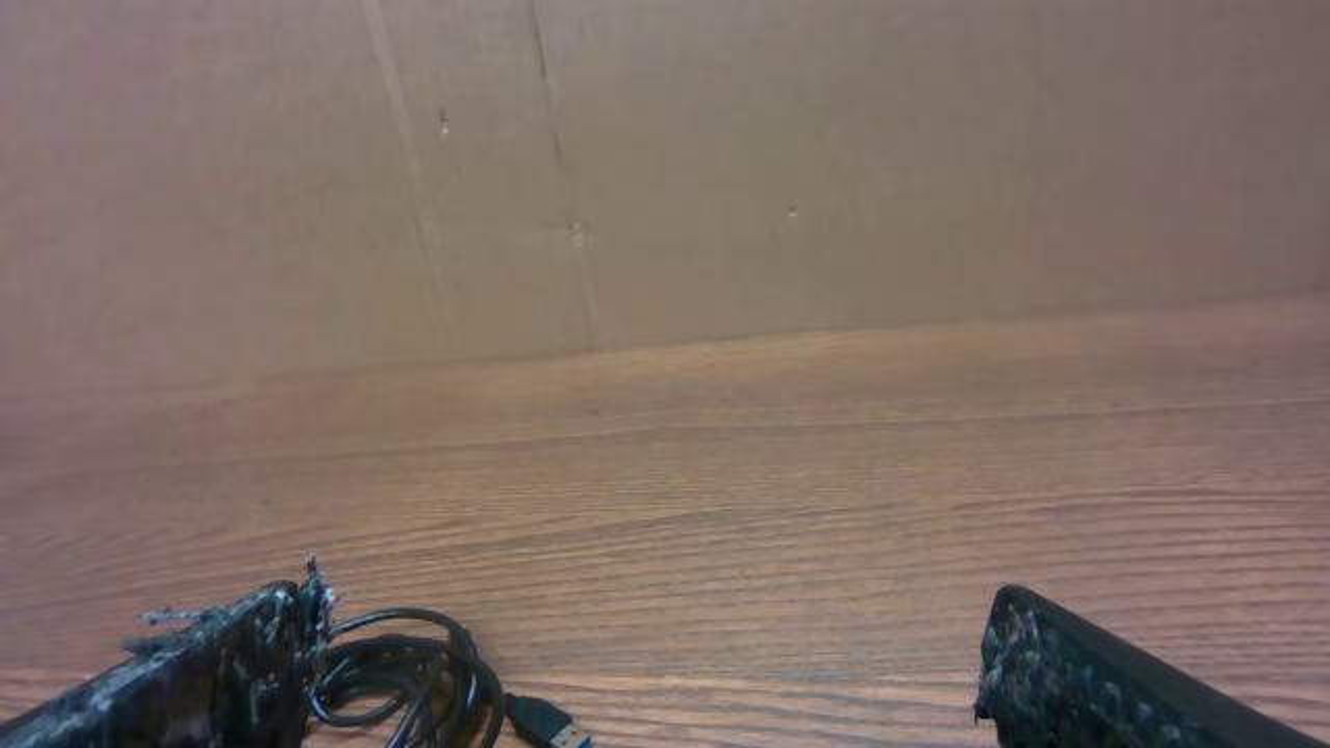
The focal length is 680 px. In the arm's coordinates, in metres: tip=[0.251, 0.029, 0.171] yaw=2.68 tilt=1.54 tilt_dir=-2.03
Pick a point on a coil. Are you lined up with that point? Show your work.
Coil: at (406, 670)
Going straight down, the gripper lands: below the picture
Error right in the picture ≈ -0.145 m
Error up in the picture ≈ 0.148 m
Picture right, in the arm's axes = (cos(yaw), sin(yaw)) = (cos(2.68), sin(2.68)) = (-0.895, 0.445)
Picture up, in the arm's axes = (-sin(yaw), cos(yaw)) = (-0.445, -0.895)
Move = error right × picture right + error up × picture up = -0.145 × (-0.895, 0.445) + 0.148 × (-0.445, -0.895) = (0.064, -0.197) m
Target = tip + move = (0.251, 0.029) + (0.064, -0.197) = (0.315, -0.168) m
Distance to move = √(0.064² + (-0.197)²) = 0.207 m
Lined up (within 0.02 m)? 0.207 ≥ 0.02, so no
